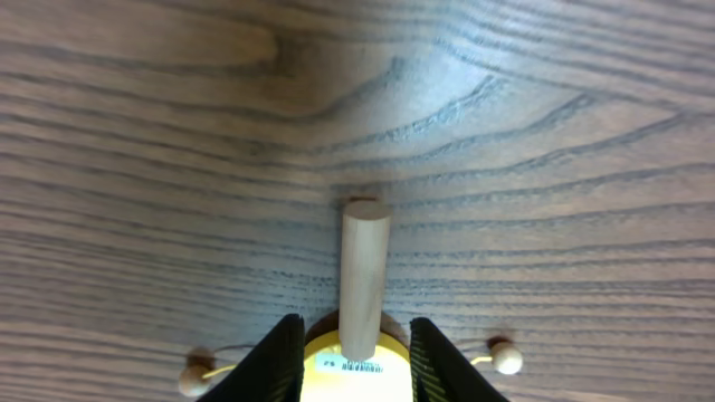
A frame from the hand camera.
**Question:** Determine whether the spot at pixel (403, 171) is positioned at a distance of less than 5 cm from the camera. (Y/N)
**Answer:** N

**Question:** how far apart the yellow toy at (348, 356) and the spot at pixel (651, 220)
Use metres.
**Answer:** about 0.121 m

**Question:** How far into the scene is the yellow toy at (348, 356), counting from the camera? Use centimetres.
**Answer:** about 13.2 cm

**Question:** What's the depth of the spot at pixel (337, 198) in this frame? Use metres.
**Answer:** about 0.126 m

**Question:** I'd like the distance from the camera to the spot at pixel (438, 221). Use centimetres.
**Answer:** about 12.9 cm

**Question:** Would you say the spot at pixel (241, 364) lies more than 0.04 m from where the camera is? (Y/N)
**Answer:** Y

